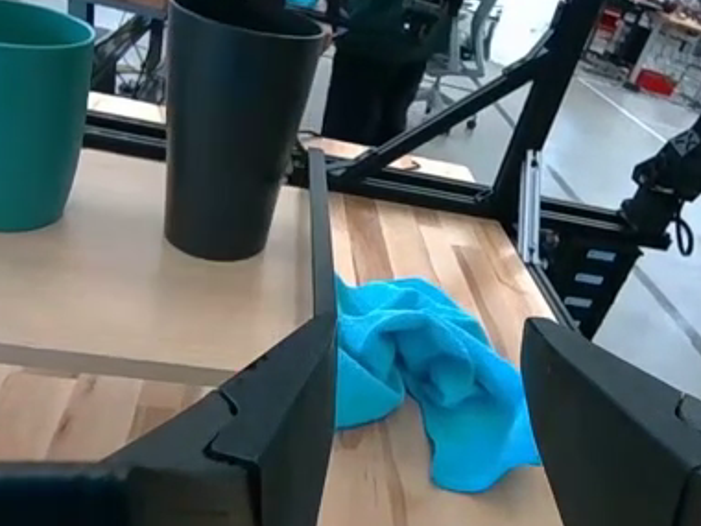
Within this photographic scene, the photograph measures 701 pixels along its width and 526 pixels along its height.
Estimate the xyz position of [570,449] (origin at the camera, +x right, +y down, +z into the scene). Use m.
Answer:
(0.032, 0.027, 0.084)

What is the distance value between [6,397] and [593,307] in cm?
78.6

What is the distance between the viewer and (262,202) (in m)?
0.317

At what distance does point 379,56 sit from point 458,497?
4.558 feet

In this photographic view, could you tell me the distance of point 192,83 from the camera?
27.4 cm

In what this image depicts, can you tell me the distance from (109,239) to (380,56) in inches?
55.17

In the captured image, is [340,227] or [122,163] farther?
[340,227]

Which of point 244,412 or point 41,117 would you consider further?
point 41,117

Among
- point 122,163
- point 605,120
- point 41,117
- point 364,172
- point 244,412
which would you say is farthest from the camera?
point 605,120

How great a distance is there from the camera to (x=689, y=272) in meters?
2.848

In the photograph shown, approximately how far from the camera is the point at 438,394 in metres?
0.474

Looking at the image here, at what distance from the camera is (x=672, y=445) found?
0.201 feet

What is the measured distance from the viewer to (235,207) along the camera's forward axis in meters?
0.312

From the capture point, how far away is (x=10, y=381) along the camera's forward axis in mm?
411

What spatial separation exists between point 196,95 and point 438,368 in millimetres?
294

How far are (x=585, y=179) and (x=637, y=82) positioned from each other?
3.018m

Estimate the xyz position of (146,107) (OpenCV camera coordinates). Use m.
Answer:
(-0.292, -0.223, 0.868)

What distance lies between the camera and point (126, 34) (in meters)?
1.896

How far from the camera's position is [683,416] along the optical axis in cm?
6.7

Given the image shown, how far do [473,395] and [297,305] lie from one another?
22.0 cm

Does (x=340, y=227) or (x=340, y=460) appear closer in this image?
(x=340, y=460)

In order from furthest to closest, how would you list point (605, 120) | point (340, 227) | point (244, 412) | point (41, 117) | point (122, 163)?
point (605, 120)
point (340, 227)
point (122, 163)
point (41, 117)
point (244, 412)

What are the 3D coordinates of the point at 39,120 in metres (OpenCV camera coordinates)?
(-0.145, -0.066, 0.284)
